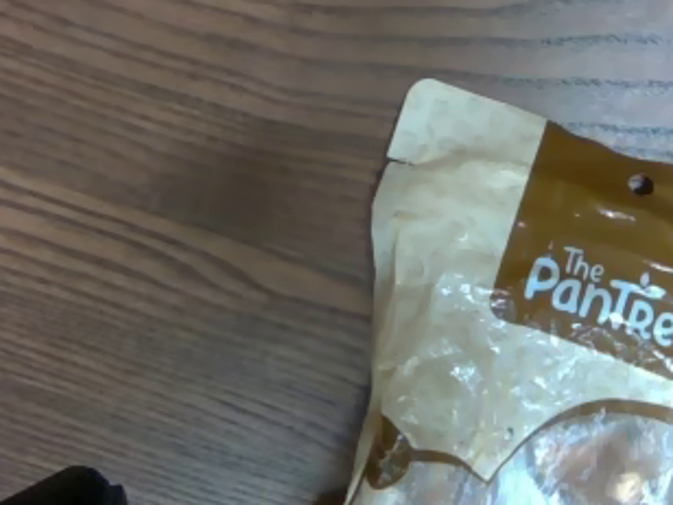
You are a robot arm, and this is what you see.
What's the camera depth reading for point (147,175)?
9.6 inches
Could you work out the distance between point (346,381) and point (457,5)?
5.0 inches
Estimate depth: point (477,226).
8.1 inches
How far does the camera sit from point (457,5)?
8.5 inches
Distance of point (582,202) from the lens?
7.9 inches
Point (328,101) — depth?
9.0 inches
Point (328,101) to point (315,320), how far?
2.8 inches
